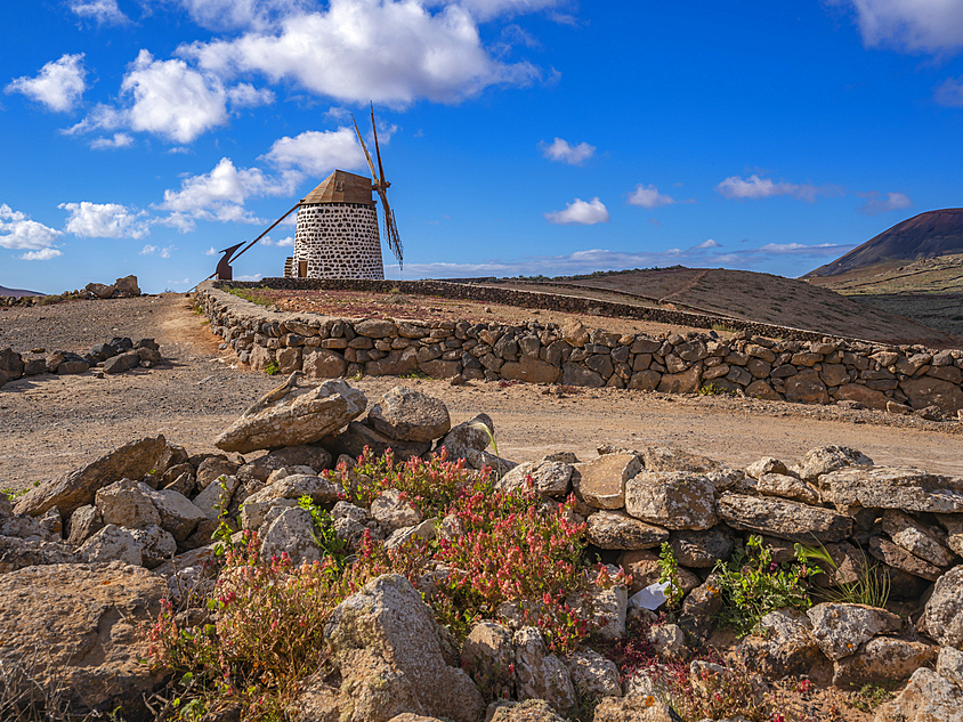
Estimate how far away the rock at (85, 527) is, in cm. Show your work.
Edges: (67, 539), (100, 511)
True span ≈ 32.1 cm
Span in pixels = √((100 - 67)² + (539 - 511)²) = 43 px
Focal length ≈ 600 px
Distance = focal length × true span / span in pixels = 600 × 32.1 / 43 = 447.9 cm
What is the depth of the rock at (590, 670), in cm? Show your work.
Edges: (569, 674), (619, 674)
True span ≈ 27.8 cm
Span in pixels = 619 - 569 = 50 px
Distance = focal length × true span / span in pixels = 600 × 27.8 / 50 = 333.6 cm
